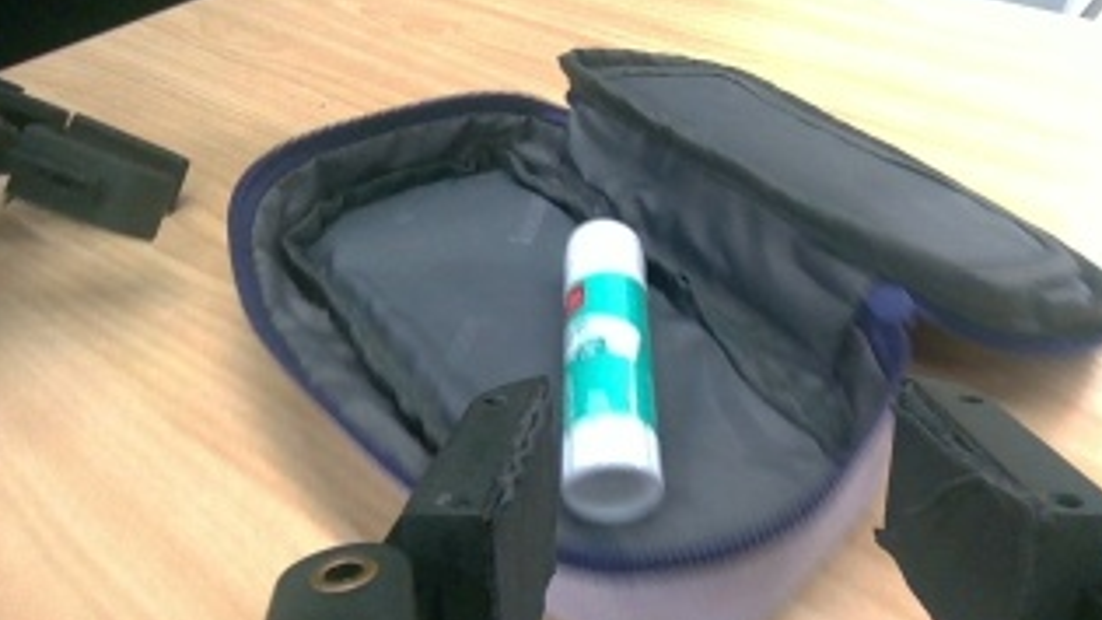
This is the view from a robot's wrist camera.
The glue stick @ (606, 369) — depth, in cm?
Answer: 20cm
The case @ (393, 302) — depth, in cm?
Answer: 25cm
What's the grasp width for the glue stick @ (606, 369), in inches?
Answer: 1in
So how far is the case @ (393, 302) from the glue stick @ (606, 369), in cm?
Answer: 9cm
